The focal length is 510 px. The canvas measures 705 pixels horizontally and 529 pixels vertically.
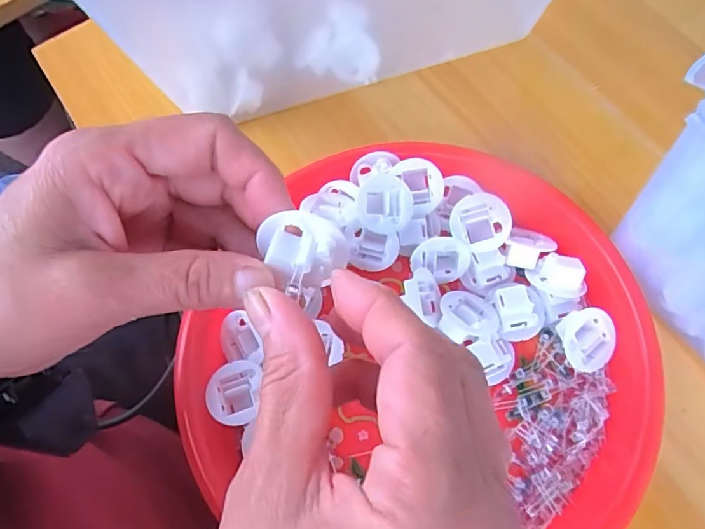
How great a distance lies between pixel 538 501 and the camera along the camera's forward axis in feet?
0.830

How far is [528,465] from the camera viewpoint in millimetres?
259

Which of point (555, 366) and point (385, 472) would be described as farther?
point (555, 366)

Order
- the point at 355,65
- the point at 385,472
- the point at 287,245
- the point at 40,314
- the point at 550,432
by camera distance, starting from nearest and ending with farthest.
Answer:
the point at 385,472
the point at 40,314
the point at 287,245
the point at 550,432
the point at 355,65

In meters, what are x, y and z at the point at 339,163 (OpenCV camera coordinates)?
(-0.008, -0.061, 0.305)

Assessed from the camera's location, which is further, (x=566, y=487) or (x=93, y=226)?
(x=566, y=487)

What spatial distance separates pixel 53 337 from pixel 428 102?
0.282 m

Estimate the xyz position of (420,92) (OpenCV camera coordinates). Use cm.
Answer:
(4.8, -12.0, 35.4)

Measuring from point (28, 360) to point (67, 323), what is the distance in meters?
0.023

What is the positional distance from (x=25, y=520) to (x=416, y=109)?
320mm

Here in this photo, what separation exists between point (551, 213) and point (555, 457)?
13.4 centimetres

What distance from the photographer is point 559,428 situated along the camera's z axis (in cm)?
26.4

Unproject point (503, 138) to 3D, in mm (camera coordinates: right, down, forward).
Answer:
(107, -90, 361)

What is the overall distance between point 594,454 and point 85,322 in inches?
9.54

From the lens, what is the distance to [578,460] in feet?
0.844

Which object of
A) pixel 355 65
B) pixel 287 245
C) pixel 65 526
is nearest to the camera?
pixel 287 245

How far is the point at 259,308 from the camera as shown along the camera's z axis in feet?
0.502

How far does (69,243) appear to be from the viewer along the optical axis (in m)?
0.160

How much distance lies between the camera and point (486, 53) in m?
0.356

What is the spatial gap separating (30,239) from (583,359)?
0.825ft

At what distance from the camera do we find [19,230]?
15.2 centimetres

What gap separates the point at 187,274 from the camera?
0.543 ft
